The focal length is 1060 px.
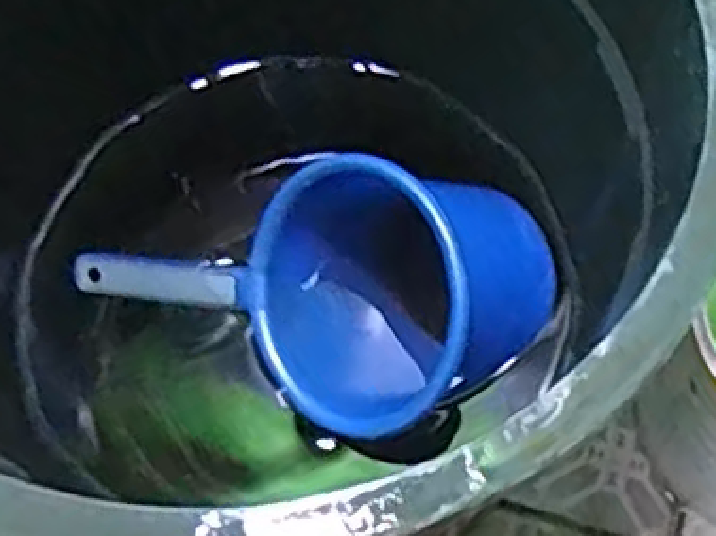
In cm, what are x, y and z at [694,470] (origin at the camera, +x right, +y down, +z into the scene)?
(21.6, 13.1, 66.5)

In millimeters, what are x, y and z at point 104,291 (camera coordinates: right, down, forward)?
(-150, 14, 656)

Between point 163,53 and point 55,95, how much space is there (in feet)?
0.219

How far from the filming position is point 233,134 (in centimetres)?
69.3

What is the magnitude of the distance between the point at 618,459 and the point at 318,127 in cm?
30.3

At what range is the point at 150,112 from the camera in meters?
0.666

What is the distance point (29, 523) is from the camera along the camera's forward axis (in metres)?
0.338

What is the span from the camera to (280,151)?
714 millimetres

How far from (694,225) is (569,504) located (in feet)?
1.254

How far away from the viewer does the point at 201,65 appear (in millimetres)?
662

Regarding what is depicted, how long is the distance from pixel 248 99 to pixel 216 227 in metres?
0.104

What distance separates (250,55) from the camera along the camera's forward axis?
0.669 m

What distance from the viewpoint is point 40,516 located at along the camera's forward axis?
337mm

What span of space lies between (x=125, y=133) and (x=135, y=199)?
4.4 cm

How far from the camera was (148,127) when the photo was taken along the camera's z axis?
2.201 feet

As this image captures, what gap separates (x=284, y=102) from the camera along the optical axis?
691 mm

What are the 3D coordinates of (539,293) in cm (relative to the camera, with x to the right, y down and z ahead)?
(10.3, 1.5, 60.0)

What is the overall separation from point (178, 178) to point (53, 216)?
0.265ft
